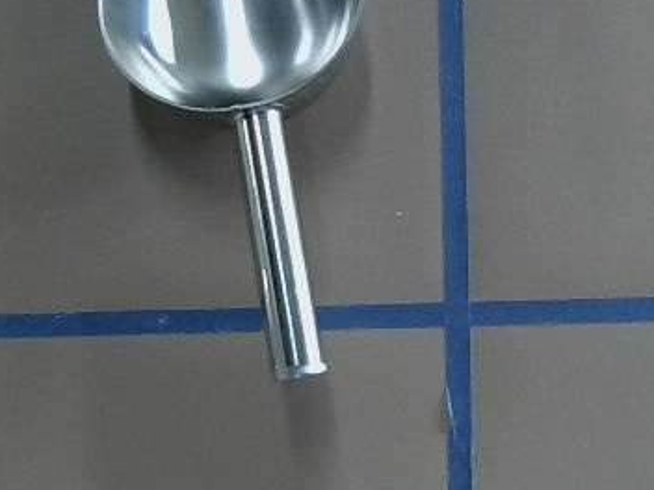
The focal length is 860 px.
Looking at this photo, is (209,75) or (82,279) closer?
(209,75)

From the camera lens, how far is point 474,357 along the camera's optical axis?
0.338 metres

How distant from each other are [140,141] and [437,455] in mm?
174

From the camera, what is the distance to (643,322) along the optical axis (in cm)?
33.4

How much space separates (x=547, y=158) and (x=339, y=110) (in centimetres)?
8.5

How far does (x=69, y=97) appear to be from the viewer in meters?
0.355

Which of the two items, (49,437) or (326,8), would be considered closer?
(326,8)

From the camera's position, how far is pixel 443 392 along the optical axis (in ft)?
1.111

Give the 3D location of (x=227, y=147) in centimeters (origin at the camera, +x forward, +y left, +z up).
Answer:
(35.0, 4.0, 3.9)

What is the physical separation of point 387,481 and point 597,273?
0.117 meters

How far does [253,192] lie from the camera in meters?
0.300

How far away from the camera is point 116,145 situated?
353mm

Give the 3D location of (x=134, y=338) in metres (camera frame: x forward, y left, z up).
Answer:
(0.349, 0.078, -0.038)

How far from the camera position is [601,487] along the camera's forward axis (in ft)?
1.090

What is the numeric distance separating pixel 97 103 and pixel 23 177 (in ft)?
0.141

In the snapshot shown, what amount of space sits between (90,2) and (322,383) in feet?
0.597

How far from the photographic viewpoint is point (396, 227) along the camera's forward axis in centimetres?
34.3

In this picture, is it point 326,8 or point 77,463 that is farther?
point 77,463

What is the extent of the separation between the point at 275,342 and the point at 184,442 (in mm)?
83

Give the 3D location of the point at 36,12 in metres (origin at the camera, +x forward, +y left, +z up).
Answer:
(0.358, 0.119, 0.096)

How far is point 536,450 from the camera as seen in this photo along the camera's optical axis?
1.098 feet
